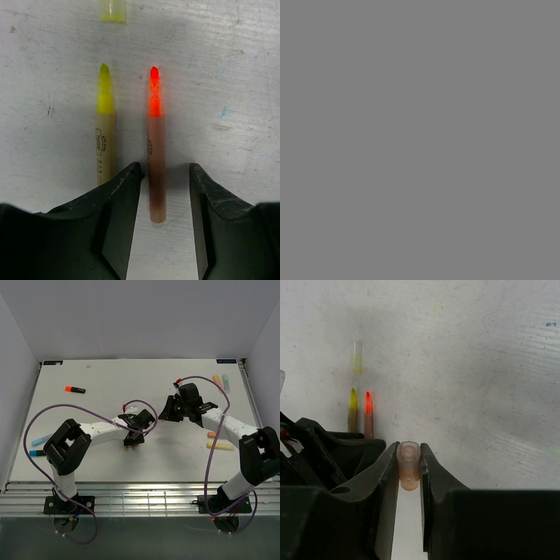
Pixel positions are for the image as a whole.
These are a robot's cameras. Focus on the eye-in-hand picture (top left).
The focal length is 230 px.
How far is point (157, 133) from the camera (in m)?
0.14
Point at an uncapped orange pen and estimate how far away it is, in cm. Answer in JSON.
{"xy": [156, 169], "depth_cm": 14.6}
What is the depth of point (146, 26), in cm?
11.8
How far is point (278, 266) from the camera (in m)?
0.03
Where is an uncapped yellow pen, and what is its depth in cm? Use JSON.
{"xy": [104, 134], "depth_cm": 13.6}
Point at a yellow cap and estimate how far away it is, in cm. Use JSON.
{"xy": [112, 10], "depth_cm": 11.4}
